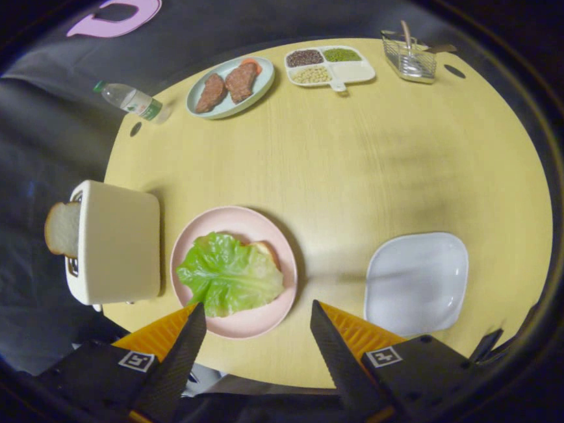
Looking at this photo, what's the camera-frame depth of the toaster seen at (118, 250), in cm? 26 centimetres
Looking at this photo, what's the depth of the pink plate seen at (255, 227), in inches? 11 inches
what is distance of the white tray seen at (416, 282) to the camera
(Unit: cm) 21 centimetres
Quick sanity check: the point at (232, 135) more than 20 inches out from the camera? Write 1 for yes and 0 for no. 0
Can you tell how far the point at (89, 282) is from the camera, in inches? 8 inches
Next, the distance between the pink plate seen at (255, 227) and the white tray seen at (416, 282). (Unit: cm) 23 centimetres
